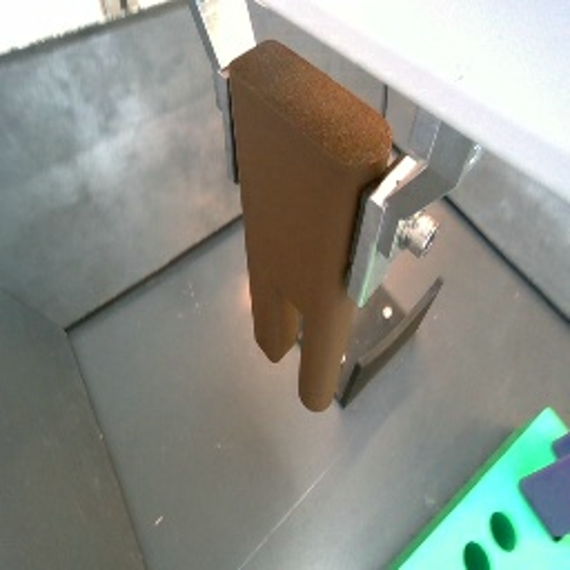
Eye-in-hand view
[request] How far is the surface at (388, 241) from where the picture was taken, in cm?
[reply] 11.5
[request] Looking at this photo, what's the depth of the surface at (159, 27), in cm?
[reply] 40.1
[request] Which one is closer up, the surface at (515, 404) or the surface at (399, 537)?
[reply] surface at (399, 537)
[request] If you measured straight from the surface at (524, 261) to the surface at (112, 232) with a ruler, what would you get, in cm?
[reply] 51.2
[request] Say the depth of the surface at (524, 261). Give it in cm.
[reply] 45.1
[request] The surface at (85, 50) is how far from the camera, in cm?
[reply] 36.9
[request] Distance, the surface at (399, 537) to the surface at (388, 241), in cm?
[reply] 27.8
